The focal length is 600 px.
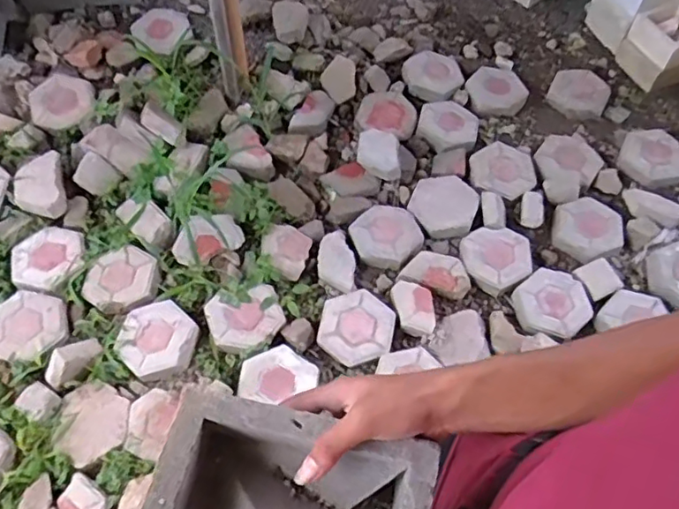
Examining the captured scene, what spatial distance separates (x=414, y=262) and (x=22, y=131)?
1263 millimetres

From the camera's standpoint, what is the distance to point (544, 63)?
2273 mm

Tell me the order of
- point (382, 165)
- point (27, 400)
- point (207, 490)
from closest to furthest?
point (207, 490) < point (27, 400) < point (382, 165)

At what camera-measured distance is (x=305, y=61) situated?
2057 mm

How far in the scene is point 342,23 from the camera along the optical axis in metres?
2.17

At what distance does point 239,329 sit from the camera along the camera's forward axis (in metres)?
1.61

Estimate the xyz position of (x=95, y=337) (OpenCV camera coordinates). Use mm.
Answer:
(-638, 219, 1588)

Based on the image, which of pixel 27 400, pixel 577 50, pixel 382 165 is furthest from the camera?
pixel 577 50

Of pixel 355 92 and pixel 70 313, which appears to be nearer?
pixel 70 313

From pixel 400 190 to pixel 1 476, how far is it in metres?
1.30

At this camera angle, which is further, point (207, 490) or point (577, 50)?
point (577, 50)

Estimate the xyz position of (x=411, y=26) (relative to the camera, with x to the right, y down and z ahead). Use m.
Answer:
(0.260, -0.820, 2.174)

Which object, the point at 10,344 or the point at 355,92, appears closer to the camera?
the point at 10,344

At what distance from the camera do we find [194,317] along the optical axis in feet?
5.40

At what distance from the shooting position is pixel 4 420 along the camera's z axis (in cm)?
148.6

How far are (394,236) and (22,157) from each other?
3.793ft

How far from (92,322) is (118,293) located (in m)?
0.10

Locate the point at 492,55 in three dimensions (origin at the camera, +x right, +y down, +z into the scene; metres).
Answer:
(0.569, -0.739, 2.224)

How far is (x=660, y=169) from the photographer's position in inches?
78.31

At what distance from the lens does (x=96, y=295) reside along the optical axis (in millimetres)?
1655

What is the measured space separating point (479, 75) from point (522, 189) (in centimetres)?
51.0

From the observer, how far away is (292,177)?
187.8 centimetres

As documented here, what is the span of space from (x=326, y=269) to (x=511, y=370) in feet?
4.16
